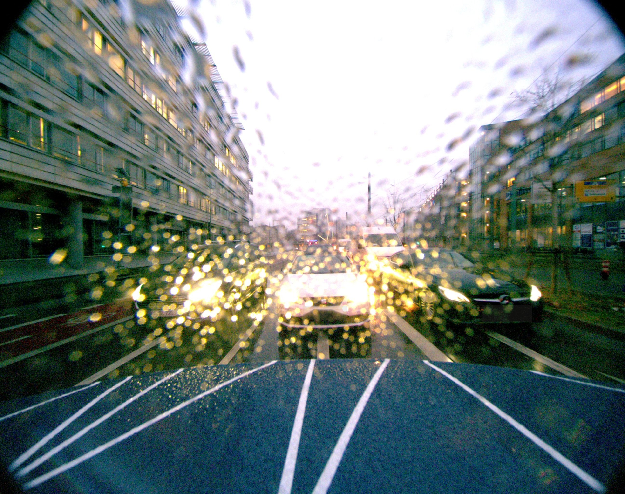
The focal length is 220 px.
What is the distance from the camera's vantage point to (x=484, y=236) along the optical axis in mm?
52010

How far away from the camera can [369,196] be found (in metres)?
24.4

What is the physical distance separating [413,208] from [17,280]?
28.4 m

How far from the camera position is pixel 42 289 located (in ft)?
30.0

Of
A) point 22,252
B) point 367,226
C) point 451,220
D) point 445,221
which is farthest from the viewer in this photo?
point 445,221

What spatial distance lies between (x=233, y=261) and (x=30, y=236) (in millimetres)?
11931

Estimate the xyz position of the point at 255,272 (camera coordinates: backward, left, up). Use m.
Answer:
(-6.48, 1.71, -0.68)

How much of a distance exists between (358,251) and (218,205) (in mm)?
25297

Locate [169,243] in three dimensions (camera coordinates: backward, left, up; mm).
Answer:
(-20453, 13449, 568)

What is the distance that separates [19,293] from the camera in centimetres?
854

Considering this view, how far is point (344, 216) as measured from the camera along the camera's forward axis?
54.2 meters

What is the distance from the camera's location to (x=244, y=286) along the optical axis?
5.51 meters

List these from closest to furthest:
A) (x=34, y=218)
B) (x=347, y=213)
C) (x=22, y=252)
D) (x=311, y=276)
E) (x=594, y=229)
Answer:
(x=311, y=276) → (x=22, y=252) → (x=34, y=218) → (x=594, y=229) → (x=347, y=213)

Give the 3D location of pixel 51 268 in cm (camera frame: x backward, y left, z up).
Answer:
(-1054, 1257, -91)

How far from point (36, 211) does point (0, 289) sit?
3823 mm

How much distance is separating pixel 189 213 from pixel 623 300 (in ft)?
89.1

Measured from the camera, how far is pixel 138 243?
55.4 ft

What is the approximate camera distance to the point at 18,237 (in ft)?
31.8

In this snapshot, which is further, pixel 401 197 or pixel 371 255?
pixel 401 197

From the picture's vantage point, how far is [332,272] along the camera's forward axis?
5.76m

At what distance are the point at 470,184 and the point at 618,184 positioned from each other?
49169 millimetres

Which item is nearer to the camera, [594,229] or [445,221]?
[594,229]
